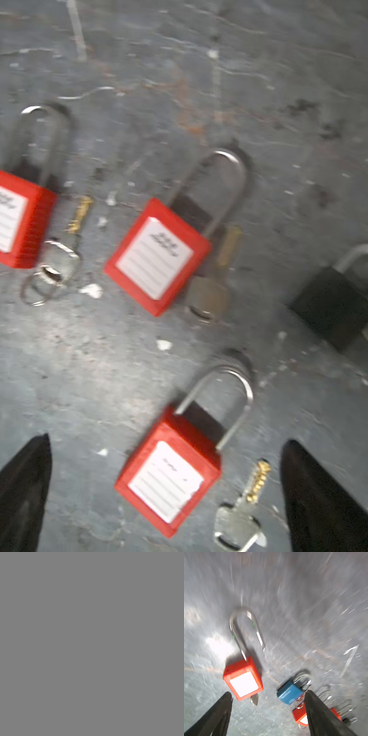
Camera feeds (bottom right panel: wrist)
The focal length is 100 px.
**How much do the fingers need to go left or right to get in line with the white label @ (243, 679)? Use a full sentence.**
The off-center distance of the white label @ (243, 679) from the gripper centerline is 1.2 inches left.

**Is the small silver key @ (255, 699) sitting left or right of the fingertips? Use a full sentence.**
To center on the small silver key @ (255, 699), the arm must translate left.

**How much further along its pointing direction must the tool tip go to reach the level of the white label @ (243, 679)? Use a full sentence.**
The white label @ (243, 679) lies ahead of the gripper tips, along the gripper axis, by 1.4 inches.

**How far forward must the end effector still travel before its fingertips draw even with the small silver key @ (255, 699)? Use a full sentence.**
The fingertips would draw even with the small silver key @ (255, 699) after a forward move of 2.0 inches.

